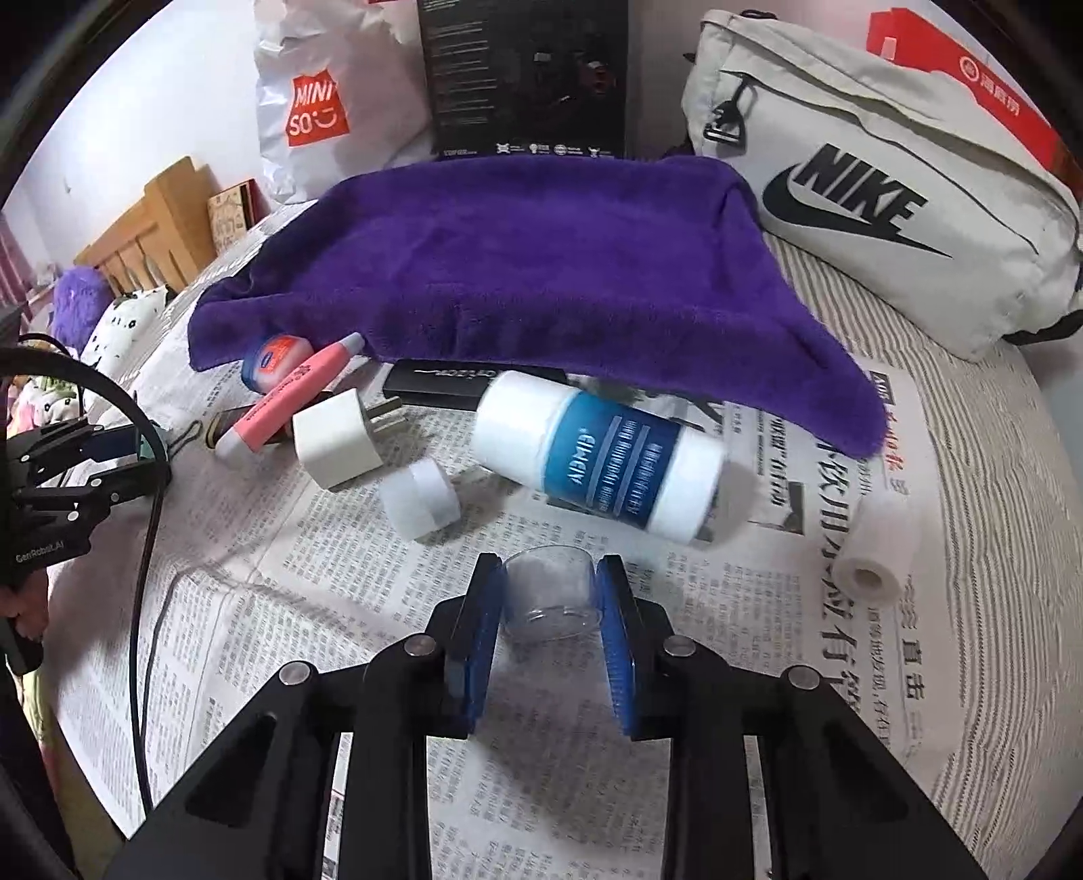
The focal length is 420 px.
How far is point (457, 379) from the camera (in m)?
0.167
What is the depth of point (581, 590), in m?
0.111
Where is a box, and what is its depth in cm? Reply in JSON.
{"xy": [505, 105], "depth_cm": 30.4}
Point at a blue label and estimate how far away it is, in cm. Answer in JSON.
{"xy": [607, 462], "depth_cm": 11.7}
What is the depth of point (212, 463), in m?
0.160
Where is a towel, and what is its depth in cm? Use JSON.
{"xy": [637, 273], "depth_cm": 21.4}
